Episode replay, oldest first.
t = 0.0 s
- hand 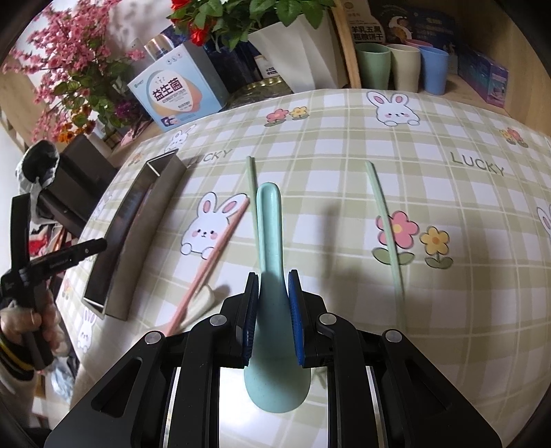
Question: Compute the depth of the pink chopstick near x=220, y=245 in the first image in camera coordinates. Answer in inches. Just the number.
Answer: 8.8

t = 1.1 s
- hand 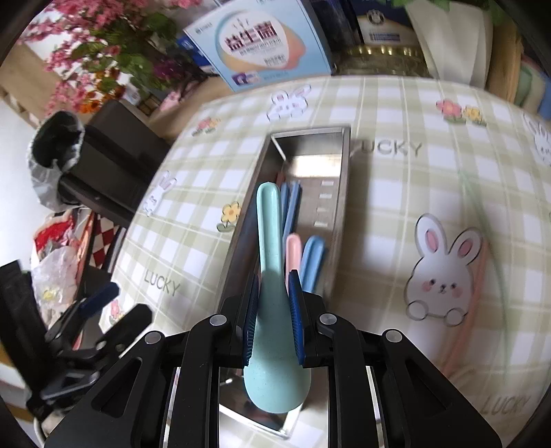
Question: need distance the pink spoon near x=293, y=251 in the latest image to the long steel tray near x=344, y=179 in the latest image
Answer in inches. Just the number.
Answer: 3.0

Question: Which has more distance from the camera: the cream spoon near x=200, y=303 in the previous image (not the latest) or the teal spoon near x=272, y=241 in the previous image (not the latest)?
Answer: cream spoon

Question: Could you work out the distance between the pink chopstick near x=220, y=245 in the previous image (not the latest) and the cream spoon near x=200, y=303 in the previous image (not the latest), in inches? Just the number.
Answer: 2.6

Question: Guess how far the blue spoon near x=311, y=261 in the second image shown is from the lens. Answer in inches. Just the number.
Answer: 7.2

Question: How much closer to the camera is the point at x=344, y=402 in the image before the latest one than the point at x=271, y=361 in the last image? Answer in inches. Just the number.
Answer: 2.3

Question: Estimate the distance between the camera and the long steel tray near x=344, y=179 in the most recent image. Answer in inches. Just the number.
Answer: 6.6

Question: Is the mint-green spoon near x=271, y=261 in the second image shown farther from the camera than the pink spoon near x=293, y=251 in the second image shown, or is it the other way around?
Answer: pink spoon

